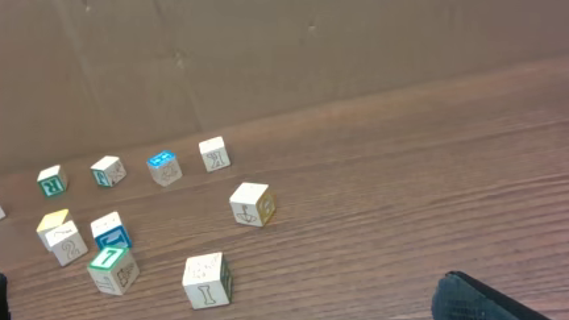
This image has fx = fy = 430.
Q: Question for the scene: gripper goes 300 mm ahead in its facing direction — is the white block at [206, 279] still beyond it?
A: no
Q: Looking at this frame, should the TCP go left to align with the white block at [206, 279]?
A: yes
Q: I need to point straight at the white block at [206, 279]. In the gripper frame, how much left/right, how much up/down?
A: left by 20 mm and down by 165 mm
